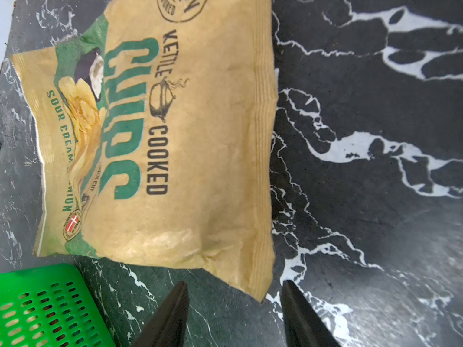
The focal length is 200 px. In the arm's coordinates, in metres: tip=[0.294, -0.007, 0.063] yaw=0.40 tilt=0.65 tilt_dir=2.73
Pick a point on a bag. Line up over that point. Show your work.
Bag: pixel (151, 96)
Going straight down, the gripper lands at: (257, 266)
Error right in the picture ≈ -0.064 m
Error up in the picture ≈ 0.095 m
Picture right, in the arm's axes = (cos(yaw), sin(yaw)) = (cos(0.40), sin(0.40)) = (0.921, 0.389)
Picture up, in the arm's axes = (-sin(yaw), cos(yaw)) = (-0.389, 0.921)
Move = error right * picture right + error up * picture up = -0.064 * (0.921, 0.389) + 0.095 * (-0.389, 0.921) = (-0.096, 0.063) m
Goal = tip + move = (0.294, -0.007) + (-0.096, 0.063) = (0.198, 0.056) m
Length of the move = sqrt((-0.096)^2 + 0.063^2) = 0.115 m
Lined up before the move (within 0.02 m)? 0.115 >= 0.02, so no
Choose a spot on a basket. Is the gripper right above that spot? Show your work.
Basket: pixel (30, 310)
Going straight down, the gripper lands at: (257, 266)
Error right in the picture ≈ -0.204 m
Error up in the picture ≈ -0.067 m
Picture right, in the arm's axes = (cos(yaw), sin(yaw)) = (cos(0.40), sin(0.40)) = (0.921, 0.389)
Picture up, in the arm's axes = (-sin(yaw), cos(yaw)) = (-0.389, 0.921)
Move = error right * picture right + error up * picture up = -0.204 * (0.921, 0.389) + (-0.067) * (-0.389, 0.921) = (-0.162, -0.141) m
Goal = tip + move = (0.294, -0.007) + (-0.162, -0.141) = (0.132, -0.148) m
Length of the move = sqrt((-0.162)^2 + (-0.141)^2) = 0.215 m
Lined up (within 0.02 m)? 0.215 >= 0.02, so no
